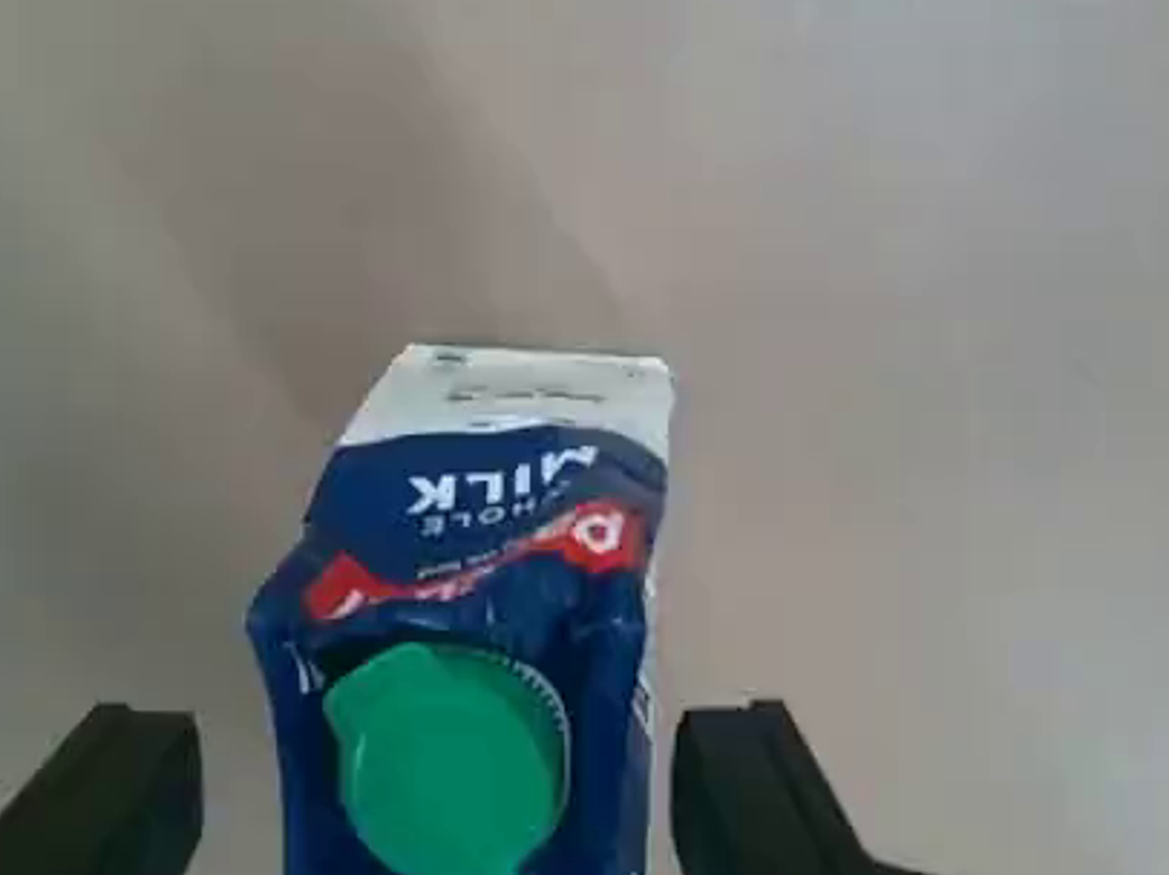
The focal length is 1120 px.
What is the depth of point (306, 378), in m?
0.33
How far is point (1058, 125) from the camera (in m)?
0.30
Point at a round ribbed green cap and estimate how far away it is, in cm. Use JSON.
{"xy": [453, 738], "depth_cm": 15.1}
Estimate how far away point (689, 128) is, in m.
0.31
